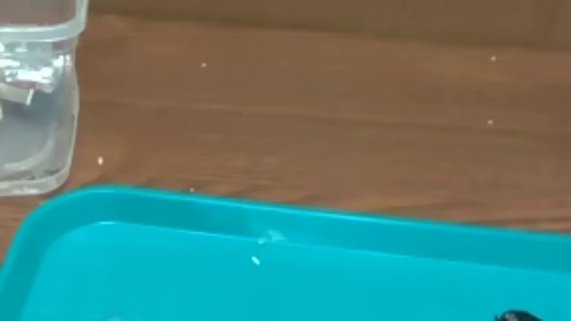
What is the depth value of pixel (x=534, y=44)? 65.6 centimetres.
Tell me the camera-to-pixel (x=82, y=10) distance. Somewhere near 32.2 centimetres.
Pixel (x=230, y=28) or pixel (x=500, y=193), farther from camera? Pixel (x=230, y=28), by depth.
